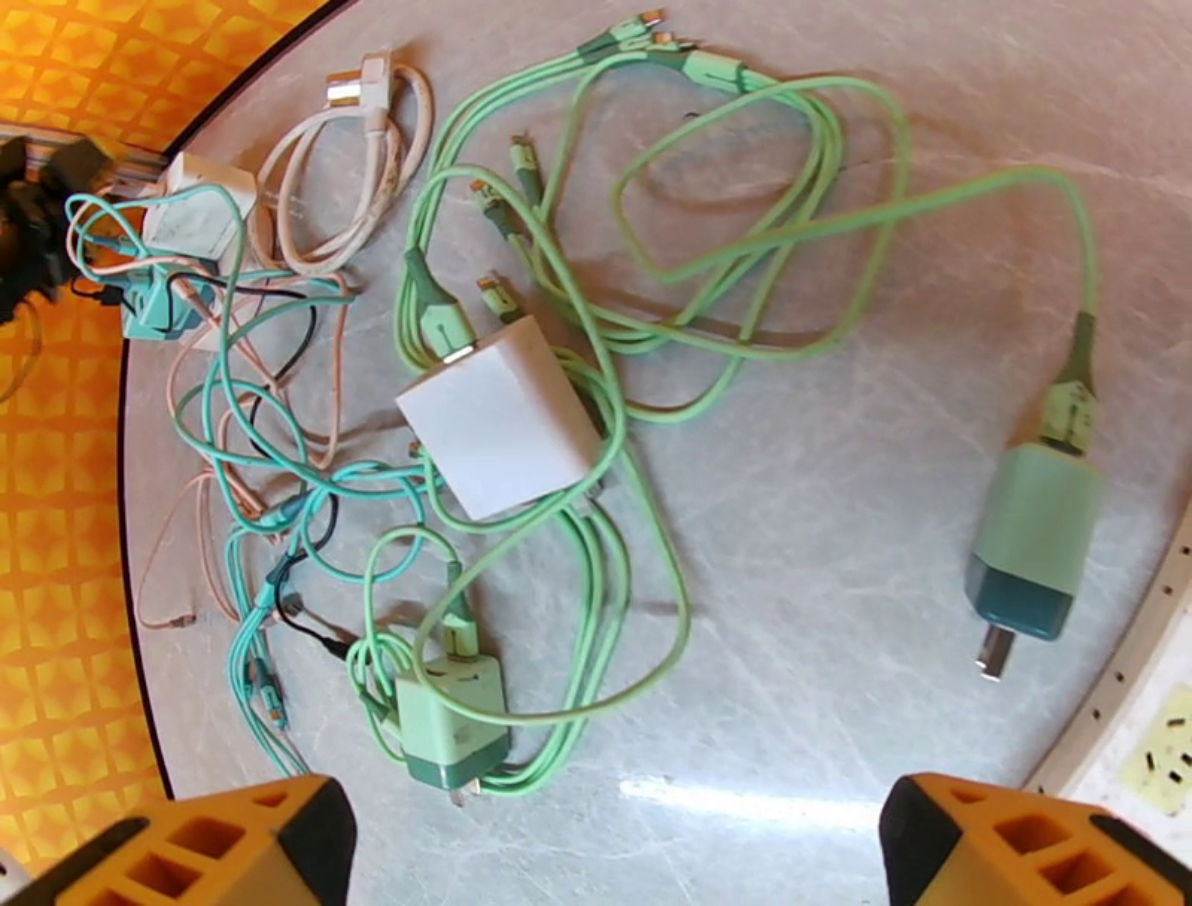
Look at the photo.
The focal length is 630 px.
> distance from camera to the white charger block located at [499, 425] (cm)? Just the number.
18.8
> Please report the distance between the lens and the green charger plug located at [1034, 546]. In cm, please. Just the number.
12.6
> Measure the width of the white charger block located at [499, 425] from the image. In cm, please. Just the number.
5.1
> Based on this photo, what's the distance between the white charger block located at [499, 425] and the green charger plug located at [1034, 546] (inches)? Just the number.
6.0
